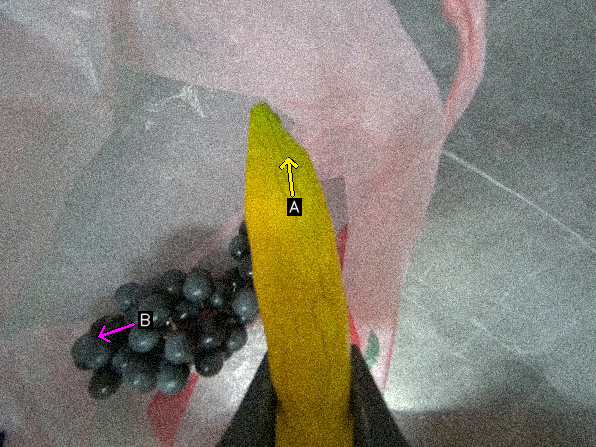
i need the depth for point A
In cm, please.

7.5

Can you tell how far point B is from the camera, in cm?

18.7

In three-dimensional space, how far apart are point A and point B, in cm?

20.0

